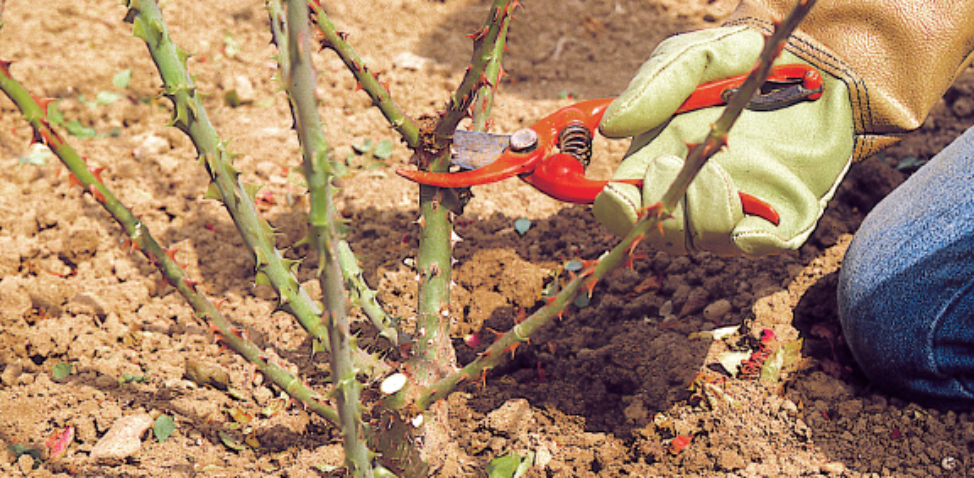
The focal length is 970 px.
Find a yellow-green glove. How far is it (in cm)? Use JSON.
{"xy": [749, 156], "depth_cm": 45.8}
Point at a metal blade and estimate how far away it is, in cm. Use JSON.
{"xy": [476, 149], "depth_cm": 46.3}
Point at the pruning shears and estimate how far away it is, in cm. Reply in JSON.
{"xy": [572, 142], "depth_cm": 47.2}
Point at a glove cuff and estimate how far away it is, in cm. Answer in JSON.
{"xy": [844, 76], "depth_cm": 46.7}
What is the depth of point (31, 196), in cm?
64.1
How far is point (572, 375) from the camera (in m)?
0.529
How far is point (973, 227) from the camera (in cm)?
43.5
